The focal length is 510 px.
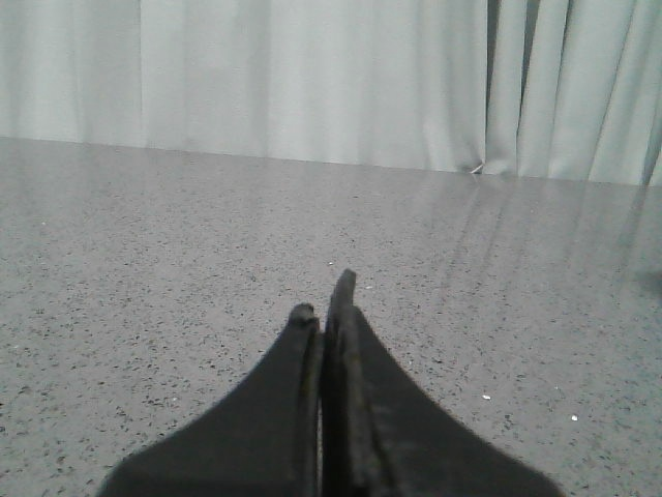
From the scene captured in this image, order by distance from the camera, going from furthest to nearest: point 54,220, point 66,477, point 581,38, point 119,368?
point 581,38
point 54,220
point 119,368
point 66,477

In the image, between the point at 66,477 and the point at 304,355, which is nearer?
the point at 304,355

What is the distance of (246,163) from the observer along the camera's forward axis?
2.426 feet

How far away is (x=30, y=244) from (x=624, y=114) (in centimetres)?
81.8

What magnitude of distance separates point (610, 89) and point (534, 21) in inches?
6.42

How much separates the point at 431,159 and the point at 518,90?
16.3cm

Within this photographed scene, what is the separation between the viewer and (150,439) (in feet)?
0.730

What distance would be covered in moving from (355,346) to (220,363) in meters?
0.199

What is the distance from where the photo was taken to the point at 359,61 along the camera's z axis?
741mm

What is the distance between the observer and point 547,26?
74.2 cm

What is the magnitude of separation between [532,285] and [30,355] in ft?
1.161

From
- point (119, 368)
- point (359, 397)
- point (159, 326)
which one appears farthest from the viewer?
point (159, 326)

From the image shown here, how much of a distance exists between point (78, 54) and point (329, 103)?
1.172 ft

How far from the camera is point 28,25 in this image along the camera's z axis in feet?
2.286

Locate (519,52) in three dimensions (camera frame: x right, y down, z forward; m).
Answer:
(0.276, -0.254, 0.750)

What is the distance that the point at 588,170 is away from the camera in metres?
0.824

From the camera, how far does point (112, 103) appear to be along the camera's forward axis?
738 mm

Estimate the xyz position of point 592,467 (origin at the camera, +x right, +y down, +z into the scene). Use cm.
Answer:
(11.7, 10.8, 22.9)

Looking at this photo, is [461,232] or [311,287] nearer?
[311,287]

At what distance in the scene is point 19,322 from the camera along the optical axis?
0.980 ft

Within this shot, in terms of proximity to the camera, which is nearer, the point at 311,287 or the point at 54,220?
the point at 311,287

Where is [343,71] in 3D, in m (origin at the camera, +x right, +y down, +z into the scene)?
(0.018, -0.225, 0.746)

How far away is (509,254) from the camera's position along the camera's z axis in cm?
47.8
